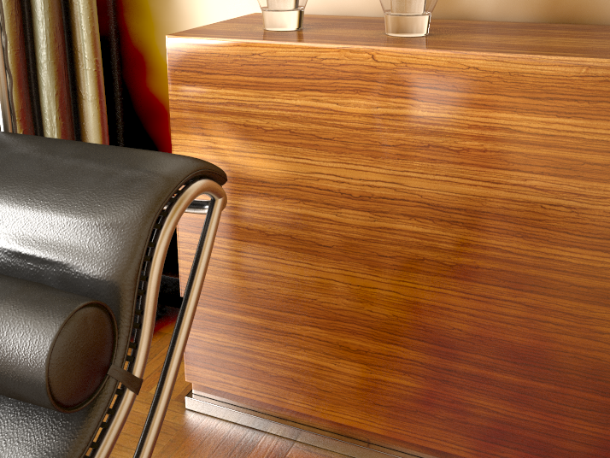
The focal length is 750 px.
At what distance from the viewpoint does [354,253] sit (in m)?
1.51

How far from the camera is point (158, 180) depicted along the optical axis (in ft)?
3.27

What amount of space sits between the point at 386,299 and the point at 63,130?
93 centimetres

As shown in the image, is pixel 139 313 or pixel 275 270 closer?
pixel 139 313

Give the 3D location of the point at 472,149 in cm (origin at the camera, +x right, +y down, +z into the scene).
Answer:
(30, -14, 134)

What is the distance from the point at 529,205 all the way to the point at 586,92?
0.22m

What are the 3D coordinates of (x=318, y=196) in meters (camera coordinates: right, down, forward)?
(0.03, -0.07, 1.49)

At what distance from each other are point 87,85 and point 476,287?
1.07 metres

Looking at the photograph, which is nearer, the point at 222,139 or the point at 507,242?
the point at 507,242

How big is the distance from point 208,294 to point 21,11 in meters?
0.82

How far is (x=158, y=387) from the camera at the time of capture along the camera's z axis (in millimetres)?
1053

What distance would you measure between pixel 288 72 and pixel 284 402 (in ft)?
2.43

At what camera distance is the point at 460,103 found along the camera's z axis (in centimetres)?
131

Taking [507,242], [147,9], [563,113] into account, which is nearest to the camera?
[563,113]

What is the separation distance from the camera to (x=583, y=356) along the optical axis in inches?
55.1

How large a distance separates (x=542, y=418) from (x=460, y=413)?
0.16 meters

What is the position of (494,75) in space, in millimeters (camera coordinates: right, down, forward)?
(321, -260, 1275)

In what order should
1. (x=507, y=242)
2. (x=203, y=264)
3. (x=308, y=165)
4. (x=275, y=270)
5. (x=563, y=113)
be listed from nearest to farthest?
(x=203, y=264)
(x=563, y=113)
(x=507, y=242)
(x=308, y=165)
(x=275, y=270)

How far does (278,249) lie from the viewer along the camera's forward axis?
157 centimetres

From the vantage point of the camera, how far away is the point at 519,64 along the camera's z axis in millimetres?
1252

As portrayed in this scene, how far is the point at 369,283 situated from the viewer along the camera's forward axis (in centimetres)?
152

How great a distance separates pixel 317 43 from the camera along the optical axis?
1.38m

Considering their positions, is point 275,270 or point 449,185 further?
point 275,270
